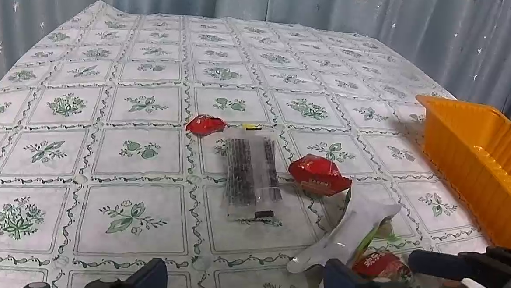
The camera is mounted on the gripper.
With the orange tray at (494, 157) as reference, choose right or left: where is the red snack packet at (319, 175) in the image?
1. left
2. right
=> 1. left
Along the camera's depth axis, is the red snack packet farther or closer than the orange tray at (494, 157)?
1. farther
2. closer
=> 2. closer
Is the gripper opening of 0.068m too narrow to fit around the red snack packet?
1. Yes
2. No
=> 2. No
